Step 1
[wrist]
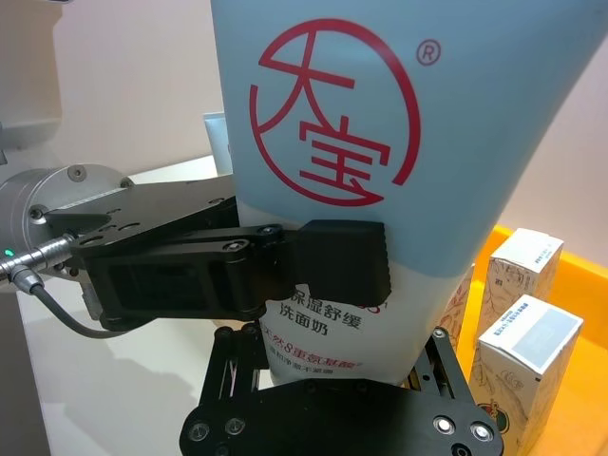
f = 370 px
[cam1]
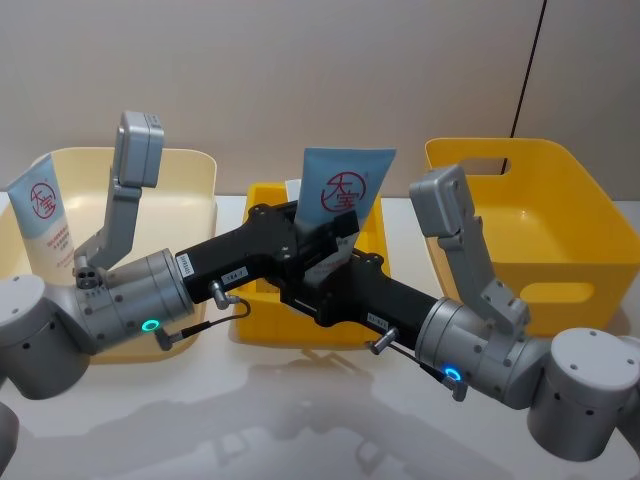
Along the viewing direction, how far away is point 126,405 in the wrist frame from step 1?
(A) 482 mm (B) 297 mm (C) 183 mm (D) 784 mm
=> B
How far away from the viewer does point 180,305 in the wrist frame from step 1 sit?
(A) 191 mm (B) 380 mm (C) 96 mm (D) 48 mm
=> C
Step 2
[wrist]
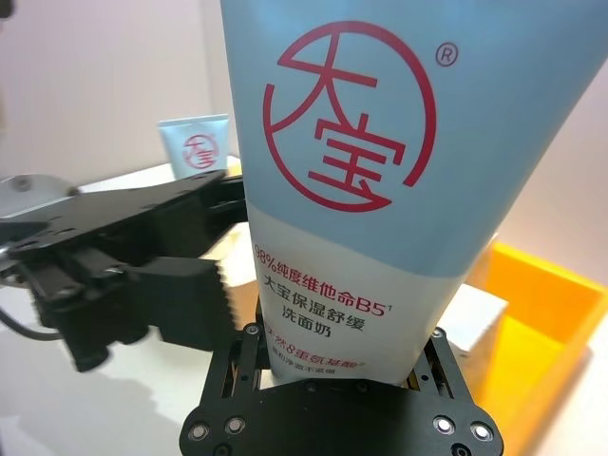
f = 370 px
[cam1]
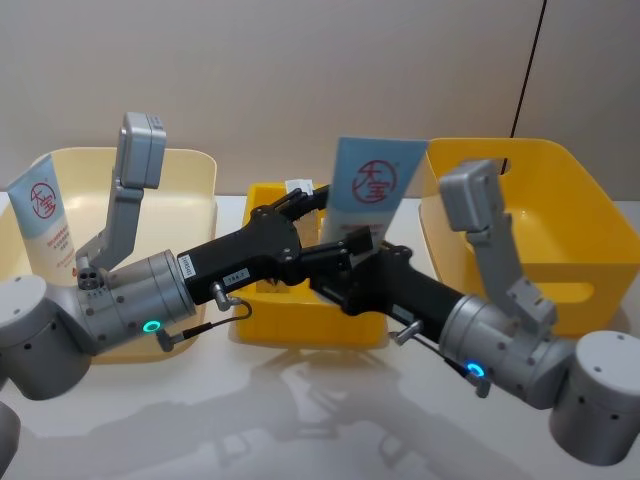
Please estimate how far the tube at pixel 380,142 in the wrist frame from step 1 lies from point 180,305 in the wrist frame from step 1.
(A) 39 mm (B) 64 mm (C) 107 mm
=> B
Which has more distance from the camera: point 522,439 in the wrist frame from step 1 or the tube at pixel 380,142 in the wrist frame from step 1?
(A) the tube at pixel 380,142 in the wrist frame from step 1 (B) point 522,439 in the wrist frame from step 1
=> B
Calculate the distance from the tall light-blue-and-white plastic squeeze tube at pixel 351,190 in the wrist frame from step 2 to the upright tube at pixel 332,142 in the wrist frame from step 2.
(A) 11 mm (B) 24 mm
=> A
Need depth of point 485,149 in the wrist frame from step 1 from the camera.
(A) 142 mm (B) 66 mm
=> B
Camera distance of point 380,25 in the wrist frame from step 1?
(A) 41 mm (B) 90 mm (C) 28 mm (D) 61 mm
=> D
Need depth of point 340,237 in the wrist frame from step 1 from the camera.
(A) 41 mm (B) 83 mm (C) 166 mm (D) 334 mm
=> B
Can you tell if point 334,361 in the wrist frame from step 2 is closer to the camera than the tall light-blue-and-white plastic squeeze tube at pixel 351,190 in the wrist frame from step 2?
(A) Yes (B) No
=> B
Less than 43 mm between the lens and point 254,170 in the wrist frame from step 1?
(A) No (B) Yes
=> A
